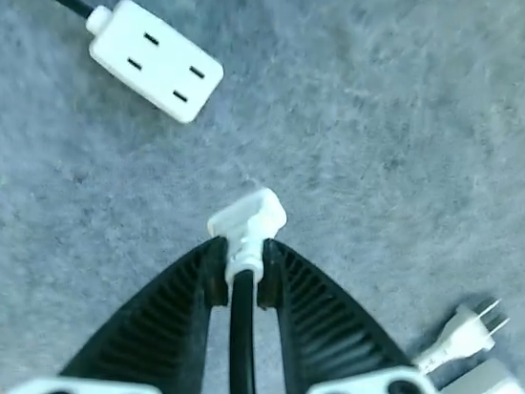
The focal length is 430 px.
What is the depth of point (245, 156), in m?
0.204
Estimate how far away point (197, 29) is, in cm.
19.4
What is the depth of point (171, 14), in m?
0.191
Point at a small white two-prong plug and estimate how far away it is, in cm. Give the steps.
Position in the image: (467, 335)
Edges: (444, 363), (498, 300)
Span in the image = sqrt((498 - 444)**2 + (363 - 300)**2) = 83 px
True span ~ 4.5 cm
Distance = focal length * true span / span in the image = 430 * 4.5 / 83 = 23.3 cm
